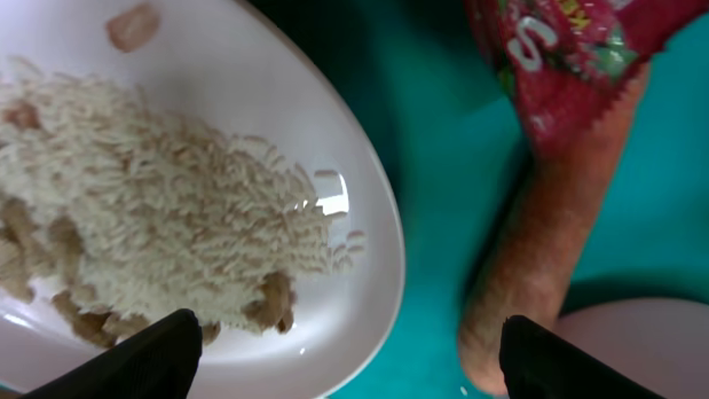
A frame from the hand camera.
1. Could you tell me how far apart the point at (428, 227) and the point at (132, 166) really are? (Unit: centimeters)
9.2 centimeters
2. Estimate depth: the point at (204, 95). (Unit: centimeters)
About 9.9 centimeters.
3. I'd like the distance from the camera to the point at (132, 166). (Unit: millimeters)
Roughly 106 millimeters from the viewpoint.
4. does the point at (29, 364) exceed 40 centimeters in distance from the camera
No
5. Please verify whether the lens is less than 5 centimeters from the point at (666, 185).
No
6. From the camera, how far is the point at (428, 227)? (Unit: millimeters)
About 123 millimeters.
